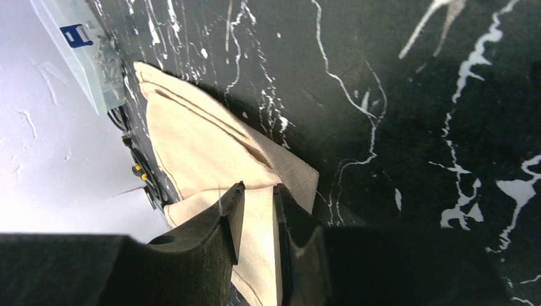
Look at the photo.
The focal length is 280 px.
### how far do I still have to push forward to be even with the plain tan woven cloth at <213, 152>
Along the tool axis, the plain tan woven cloth at <213, 152> sits beyond the tool tip by 7.4cm.

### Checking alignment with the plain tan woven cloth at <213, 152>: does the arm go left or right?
With respect to the fingers, the plain tan woven cloth at <213, 152> is located on the left.

